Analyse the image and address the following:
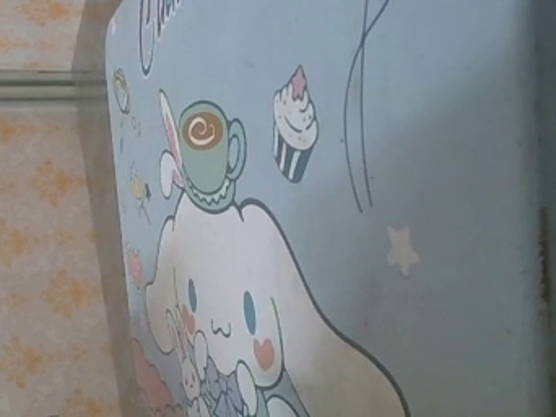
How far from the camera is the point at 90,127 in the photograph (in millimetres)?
666

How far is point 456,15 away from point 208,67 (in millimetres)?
67

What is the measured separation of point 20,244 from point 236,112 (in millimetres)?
692

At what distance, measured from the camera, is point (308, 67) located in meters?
0.09

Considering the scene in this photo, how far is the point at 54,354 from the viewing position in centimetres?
71.3

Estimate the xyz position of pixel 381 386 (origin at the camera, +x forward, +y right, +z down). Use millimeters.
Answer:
(80, 13, 23)

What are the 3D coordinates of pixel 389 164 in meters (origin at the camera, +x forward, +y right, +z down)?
(0.076, 0.013, -0.005)

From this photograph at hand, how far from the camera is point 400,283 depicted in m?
0.07

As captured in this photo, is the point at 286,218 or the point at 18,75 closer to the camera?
the point at 286,218

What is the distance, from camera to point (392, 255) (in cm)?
7.6

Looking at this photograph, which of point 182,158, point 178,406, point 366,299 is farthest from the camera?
point 178,406

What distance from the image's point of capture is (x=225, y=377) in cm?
13.1

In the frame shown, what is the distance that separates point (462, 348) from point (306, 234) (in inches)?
1.32

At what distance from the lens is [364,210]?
0.08 m

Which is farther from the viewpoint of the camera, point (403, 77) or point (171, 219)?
point (171, 219)

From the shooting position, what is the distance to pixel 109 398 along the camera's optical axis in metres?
0.72

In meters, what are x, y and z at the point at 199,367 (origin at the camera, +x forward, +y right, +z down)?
(0.147, -0.019, 0.038)

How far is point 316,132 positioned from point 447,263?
30 mm

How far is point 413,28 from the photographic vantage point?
0.233ft

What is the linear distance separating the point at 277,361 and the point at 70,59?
732 millimetres

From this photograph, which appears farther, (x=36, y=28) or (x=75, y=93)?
(x=75, y=93)

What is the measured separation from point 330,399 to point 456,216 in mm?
38

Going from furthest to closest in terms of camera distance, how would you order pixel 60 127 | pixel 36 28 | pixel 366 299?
1. pixel 60 127
2. pixel 36 28
3. pixel 366 299
